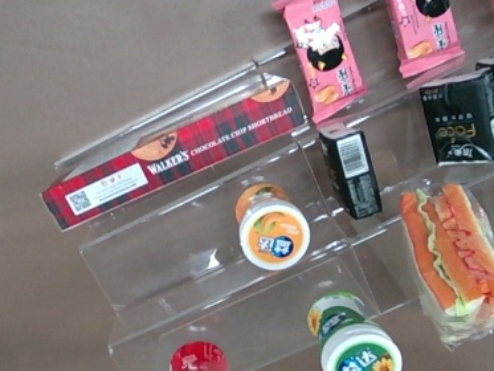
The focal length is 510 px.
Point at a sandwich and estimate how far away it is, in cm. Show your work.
Position in the image: (464, 286)
Edges: (417, 275), (490, 244)
Apparent size = sqrt((490 - 417)**2 + (275 - 244)**2) = 79 px
True size ~ 5.2 cm
Distance = focal length * true size / apparent size = 510 * 5.2 / 79 = 33.6 cm
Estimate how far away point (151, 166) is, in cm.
44.3
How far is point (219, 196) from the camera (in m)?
0.54
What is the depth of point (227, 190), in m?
0.53
